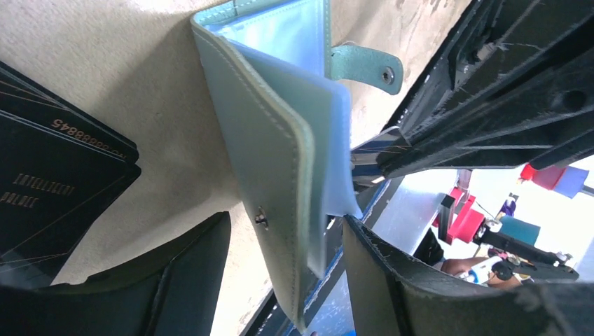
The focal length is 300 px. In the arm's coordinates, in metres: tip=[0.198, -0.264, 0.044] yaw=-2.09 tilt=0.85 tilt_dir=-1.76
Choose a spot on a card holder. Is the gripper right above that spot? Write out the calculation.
Card holder: pixel (273, 64)
Spot straight below the gripper: (237, 186)
Gap right in the picture: about -0.011 m (measured parallel to the ground, though from here the point appears right of the landing spot)
Gap up in the picture: about 0.078 m
Picture right, in the arm's axes = (cos(yaw), sin(yaw)) = (cos(-2.09), sin(-2.09)) = (-0.496, -0.868)
Picture up, in the arm's axes = (-sin(yaw), cos(yaw)) = (0.868, -0.496)
Move = gap right * picture right + gap up * picture up = -0.011 * (-0.496, -0.868) + 0.078 * (0.868, -0.496) = (0.073, -0.029) m
Goal = tip + move = (0.198, -0.264) + (0.073, -0.029) = (0.271, -0.293) m
Distance to move = sqrt(0.073^2 + (-0.029)^2) = 0.079 m
Lined up (within 0.02 m)? 0.079 >= 0.02, so no
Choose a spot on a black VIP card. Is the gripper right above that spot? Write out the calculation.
Black VIP card: pixel (27, 101)
Spot straight below the gripper: (237, 186)
Gap right in the picture: about -0.069 m
Gap up in the picture: about 0.072 m
Picture right, in the arm's axes = (cos(yaw), sin(yaw)) = (cos(-2.09), sin(-2.09)) = (-0.496, -0.868)
Picture up, in the arm's axes = (-sin(yaw), cos(yaw)) = (0.868, -0.496)
Move = gap right * picture right + gap up * picture up = -0.069 * (-0.496, -0.868) + 0.072 * (0.868, -0.496) = (0.097, 0.024) m
Goal = tip + move = (0.198, -0.264) + (0.097, 0.024) = (0.295, -0.240) m
Distance to move = sqrt(0.097^2 + 0.024^2) = 0.100 m
Lined up (within 0.02 m)? 0.100 >= 0.02, so no
